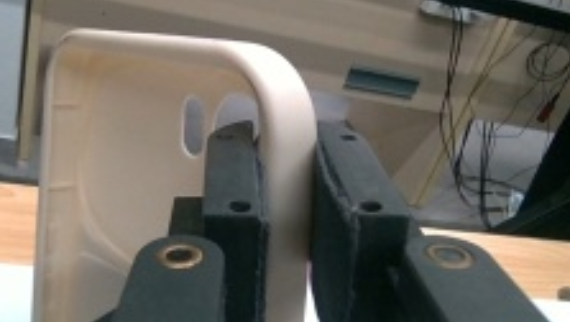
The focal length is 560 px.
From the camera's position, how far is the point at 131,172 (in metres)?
0.143

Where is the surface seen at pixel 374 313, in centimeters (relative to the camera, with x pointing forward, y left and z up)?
(8.0, -1.2, -2.1)

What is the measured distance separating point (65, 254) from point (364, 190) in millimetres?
100

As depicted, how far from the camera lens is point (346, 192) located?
8.3 cm

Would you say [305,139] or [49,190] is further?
[49,190]

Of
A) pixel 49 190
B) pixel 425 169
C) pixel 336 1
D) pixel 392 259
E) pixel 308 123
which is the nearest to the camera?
pixel 392 259

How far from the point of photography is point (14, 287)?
259mm

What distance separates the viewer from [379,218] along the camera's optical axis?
77mm

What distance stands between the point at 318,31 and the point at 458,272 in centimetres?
136.8

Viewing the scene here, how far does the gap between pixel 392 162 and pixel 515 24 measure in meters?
0.571

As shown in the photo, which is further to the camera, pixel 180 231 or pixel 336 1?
pixel 336 1

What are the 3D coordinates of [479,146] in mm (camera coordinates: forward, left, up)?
(1756, -586, 45)

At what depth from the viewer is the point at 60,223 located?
5.77 inches

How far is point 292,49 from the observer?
4.629 ft

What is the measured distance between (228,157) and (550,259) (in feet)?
1.512

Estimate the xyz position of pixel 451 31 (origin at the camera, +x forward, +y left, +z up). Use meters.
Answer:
(1.481, -0.428, 0.338)

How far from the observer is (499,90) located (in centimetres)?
163.6

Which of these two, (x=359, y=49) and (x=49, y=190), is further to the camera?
(x=359, y=49)

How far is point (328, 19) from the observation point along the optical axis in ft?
4.536

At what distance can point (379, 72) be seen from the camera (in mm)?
1510

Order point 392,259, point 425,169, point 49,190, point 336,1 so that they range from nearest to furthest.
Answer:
1. point 392,259
2. point 49,190
3. point 336,1
4. point 425,169

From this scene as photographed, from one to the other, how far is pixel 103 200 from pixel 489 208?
6.051 ft

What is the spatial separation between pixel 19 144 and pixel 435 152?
117.7 centimetres
